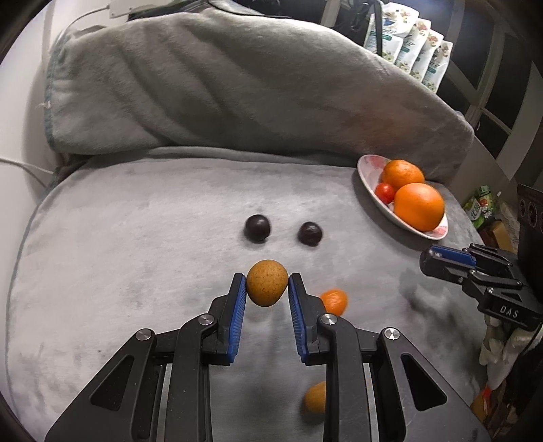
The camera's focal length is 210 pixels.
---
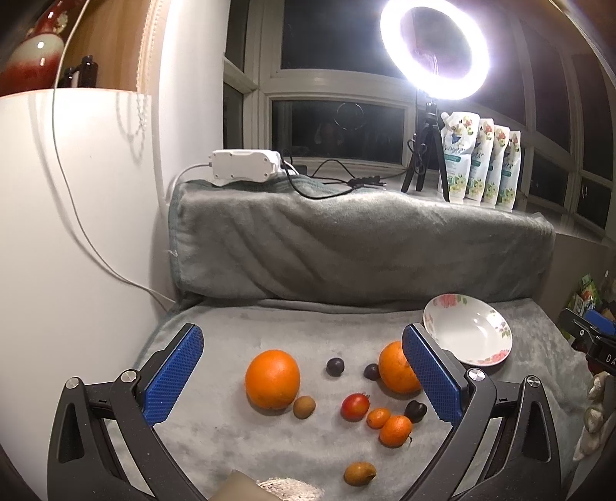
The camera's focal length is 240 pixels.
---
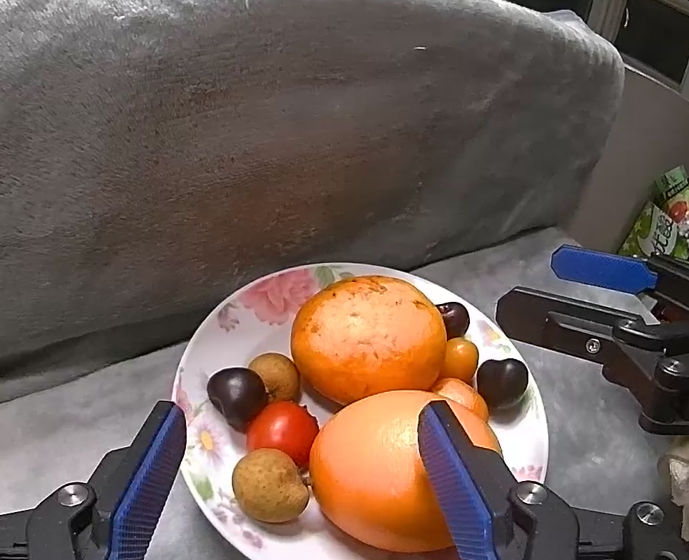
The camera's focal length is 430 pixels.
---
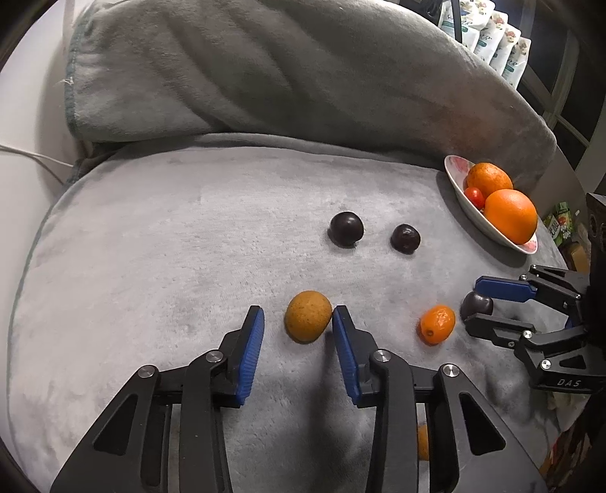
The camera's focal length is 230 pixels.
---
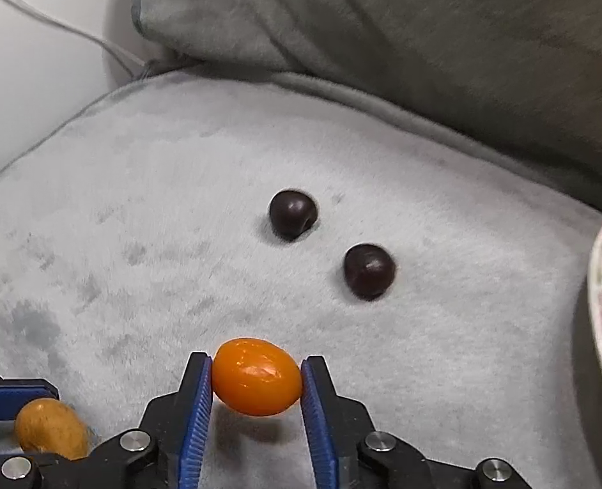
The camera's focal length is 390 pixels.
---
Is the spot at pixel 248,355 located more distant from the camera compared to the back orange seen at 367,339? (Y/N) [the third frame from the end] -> Y
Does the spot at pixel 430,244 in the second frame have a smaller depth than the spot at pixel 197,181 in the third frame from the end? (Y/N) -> N
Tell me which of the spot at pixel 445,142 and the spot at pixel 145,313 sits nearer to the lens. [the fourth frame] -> the spot at pixel 145,313
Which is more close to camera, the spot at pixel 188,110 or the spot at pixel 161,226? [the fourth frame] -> the spot at pixel 161,226
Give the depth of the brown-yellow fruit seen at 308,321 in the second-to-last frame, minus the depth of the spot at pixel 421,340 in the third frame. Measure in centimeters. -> -6.9 cm
